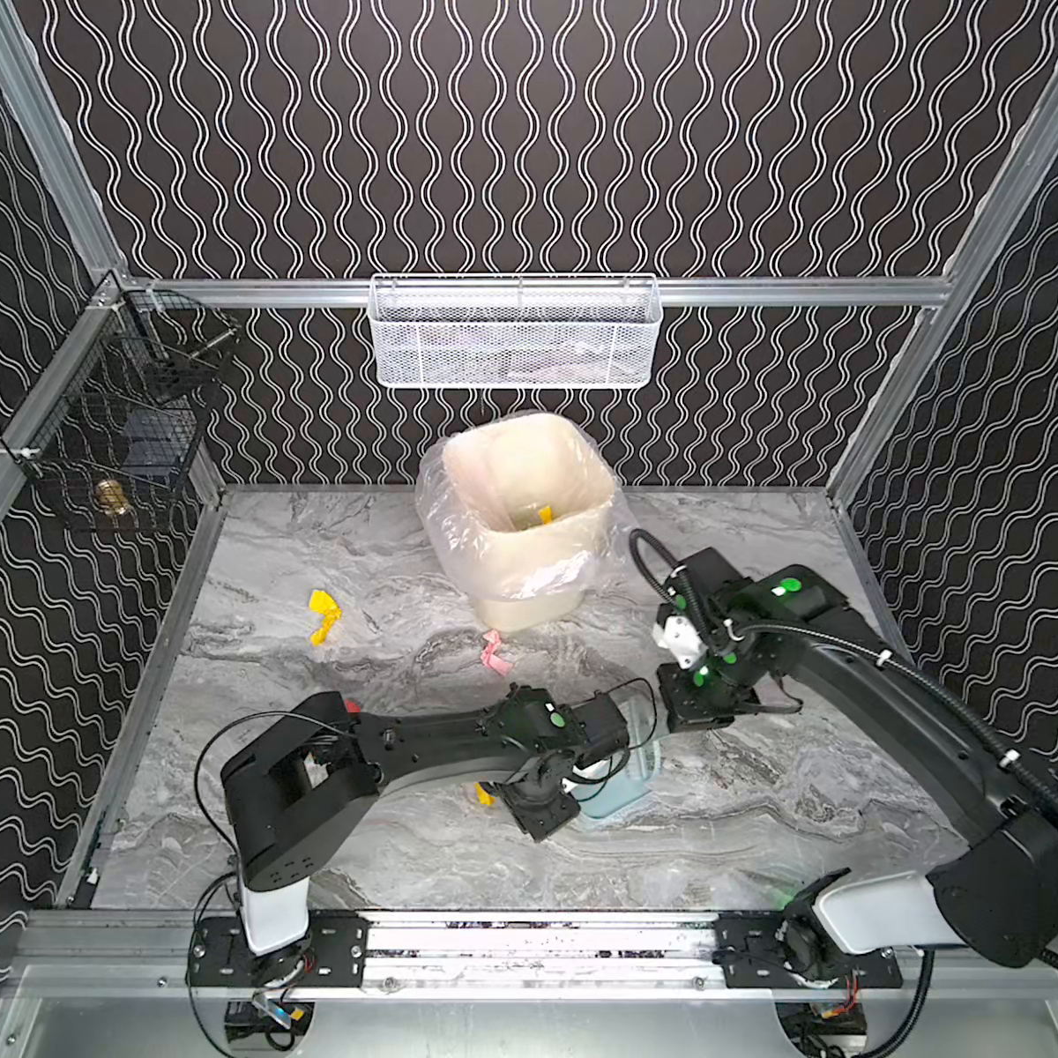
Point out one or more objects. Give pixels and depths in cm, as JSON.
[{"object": "pink paper scrap near bin", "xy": [493, 641], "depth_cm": 100.0}, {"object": "cream plastic waste bin", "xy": [532, 493], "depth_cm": 104.0}, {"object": "brass object in basket", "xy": [110, 495], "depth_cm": 83.4}, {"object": "yellow paper scrap", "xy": [319, 600], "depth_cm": 105.9}, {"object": "black wire side basket", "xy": [115, 446], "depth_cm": 94.7}, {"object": "clear plastic bin liner", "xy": [514, 508], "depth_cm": 105.9}]
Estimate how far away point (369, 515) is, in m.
1.199
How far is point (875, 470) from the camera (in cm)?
117.7
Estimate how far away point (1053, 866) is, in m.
0.407
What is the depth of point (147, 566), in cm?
106.7
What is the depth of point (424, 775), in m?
0.510
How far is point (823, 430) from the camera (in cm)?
116.2
